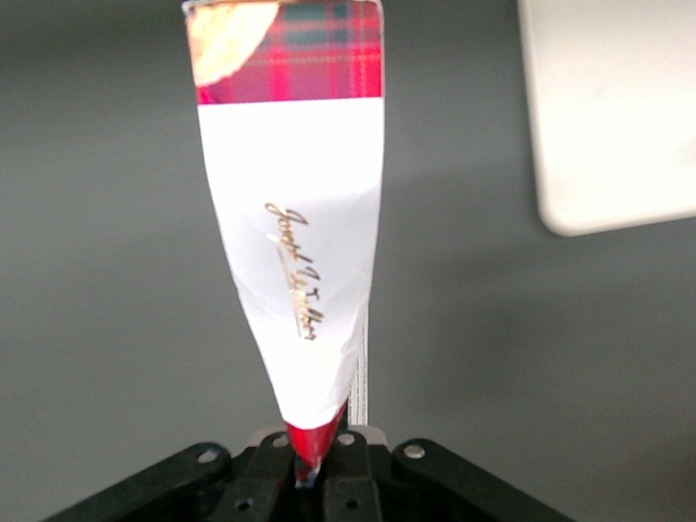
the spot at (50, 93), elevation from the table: 0 cm
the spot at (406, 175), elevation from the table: 0 cm
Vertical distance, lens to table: 45 cm
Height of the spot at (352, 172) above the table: 34 cm
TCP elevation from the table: 30 cm
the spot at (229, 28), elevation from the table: 35 cm
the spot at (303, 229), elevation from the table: 35 cm
